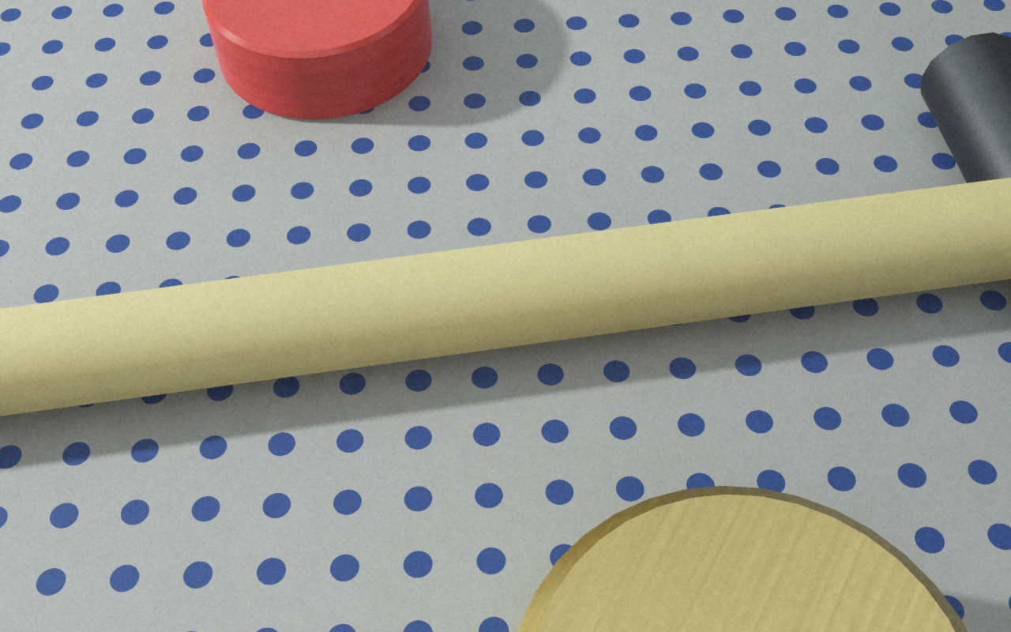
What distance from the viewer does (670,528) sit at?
0.224 metres

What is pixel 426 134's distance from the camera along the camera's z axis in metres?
0.336

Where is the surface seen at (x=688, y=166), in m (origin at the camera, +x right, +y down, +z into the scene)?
(0.050, -0.041, 0.327)

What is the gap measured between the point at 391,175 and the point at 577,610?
0.495 feet

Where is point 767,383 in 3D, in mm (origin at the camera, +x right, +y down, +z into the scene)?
(62, 16, 285)

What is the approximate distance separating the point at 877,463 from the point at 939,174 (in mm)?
94

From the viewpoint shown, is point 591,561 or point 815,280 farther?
point 815,280

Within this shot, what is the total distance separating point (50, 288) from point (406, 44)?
11.6cm

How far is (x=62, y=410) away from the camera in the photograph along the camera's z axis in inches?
11.21

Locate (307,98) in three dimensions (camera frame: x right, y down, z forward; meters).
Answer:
(-0.055, -0.060, 0.333)

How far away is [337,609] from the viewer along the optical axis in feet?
0.832

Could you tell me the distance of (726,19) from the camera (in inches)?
14.27

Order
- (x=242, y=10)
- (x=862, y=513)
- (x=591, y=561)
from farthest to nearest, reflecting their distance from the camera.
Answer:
(x=242, y=10) > (x=862, y=513) > (x=591, y=561)

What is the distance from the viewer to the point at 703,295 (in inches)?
10.94

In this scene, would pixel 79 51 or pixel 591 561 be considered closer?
pixel 591 561

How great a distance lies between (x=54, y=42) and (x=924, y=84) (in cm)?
25.4

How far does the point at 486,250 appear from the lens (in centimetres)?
27.9

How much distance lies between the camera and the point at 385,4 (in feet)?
1.087

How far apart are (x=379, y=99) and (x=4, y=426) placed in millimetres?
133

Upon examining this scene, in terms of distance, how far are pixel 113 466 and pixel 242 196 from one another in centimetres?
8.5

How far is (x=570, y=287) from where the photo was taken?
0.274 metres

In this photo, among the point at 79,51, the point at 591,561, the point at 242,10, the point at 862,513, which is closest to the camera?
the point at 591,561

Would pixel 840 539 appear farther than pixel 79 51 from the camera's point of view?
No
